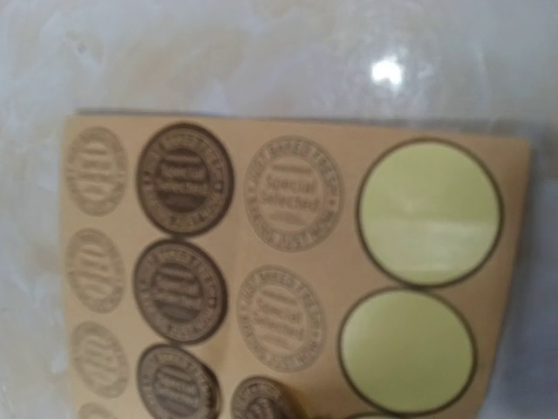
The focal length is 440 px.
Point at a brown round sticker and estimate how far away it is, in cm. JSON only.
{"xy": [282, 322], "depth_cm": 9.7}
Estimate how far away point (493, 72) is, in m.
0.075
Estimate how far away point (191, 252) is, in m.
0.107
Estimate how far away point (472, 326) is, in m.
0.080
